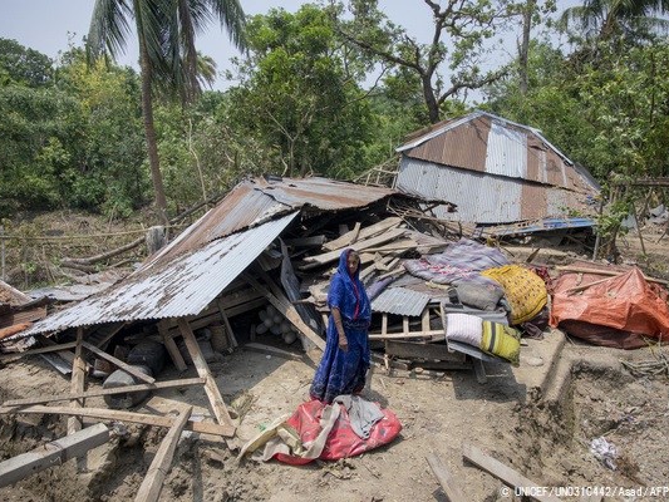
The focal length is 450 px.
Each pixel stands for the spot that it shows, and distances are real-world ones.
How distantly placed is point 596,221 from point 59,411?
9.47 m

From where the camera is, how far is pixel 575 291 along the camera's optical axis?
278 inches

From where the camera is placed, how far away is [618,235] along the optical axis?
945 centimetres

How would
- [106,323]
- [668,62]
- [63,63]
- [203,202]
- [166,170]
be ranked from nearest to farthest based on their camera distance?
[106,323], [668,62], [203,202], [166,170], [63,63]

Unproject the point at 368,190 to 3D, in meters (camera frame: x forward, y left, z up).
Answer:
(10.03, -0.76, 1.36)

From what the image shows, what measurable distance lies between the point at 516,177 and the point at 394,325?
33.0 feet

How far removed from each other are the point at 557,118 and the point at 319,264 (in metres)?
15.3

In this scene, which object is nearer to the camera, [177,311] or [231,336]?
[177,311]

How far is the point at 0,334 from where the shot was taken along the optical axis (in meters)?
6.06

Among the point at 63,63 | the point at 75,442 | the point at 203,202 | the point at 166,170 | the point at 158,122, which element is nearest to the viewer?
the point at 75,442

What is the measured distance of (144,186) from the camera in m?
19.5

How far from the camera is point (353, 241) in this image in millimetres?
7613

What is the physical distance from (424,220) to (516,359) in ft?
18.1

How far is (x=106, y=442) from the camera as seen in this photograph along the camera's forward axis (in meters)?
4.15

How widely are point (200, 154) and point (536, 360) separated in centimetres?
1330

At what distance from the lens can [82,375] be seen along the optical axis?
5415mm

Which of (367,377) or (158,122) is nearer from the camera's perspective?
(367,377)

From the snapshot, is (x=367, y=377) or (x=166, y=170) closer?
(x=367, y=377)

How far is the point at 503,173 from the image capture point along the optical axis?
46.8ft

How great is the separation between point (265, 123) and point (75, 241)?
7685 millimetres

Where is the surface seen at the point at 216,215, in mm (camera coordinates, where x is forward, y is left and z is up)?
(9187, 2401, 729)

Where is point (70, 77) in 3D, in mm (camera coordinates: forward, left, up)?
(26163, 15210, 10039)

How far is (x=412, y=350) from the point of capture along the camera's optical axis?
5.65m
